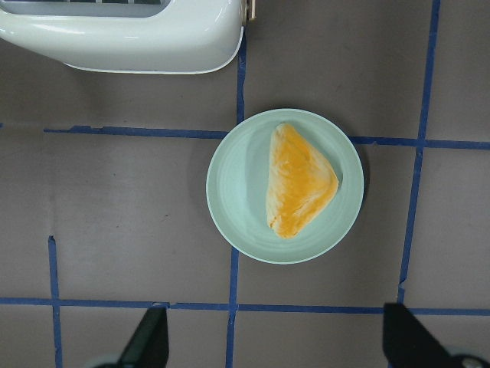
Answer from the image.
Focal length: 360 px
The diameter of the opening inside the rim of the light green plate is 189 millimeters.
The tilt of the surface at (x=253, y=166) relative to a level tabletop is 1 degree.
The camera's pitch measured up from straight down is 10 degrees.
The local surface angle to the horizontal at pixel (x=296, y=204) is 19 degrees.
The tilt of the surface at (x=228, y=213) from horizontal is 20 degrees.
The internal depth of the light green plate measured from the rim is 19 millimeters.
